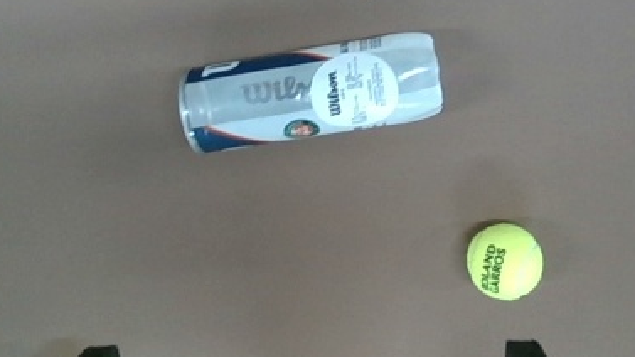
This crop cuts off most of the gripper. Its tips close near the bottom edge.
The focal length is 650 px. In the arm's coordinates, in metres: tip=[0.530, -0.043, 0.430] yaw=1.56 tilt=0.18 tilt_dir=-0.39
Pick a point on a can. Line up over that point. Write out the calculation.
Can: pixel (347, 86)
Spot straight below the gripper: (369, 62)
Offset right in the picture ≈ -0.017 m
Offset up in the picture ≈ -0.018 m
Picture right, in the arm's axes = (cos(yaw), sin(yaw)) = (cos(1.56), sin(1.56)) = (0.011, 1.000)
Picture up, in the arm's axes = (-sin(yaw), cos(yaw)) = (-1.000, 0.011)
Move = offset right * picture right + offset up * picture up = -0.017 * (0.011, 1.000) + (-0.018) * (-1.000, 0.011) = (0.018, -0.017) m
Target = tip + move = (0.530, -0.043) + (0.018, -0.017) = (0.548, -0.060) m
Distance to move = sqrt(0.018^2 + (-0.017)^2) = 0.025 m
Lined up to begin with (within 0.02 m)? 0.025 >= 0.02, so no
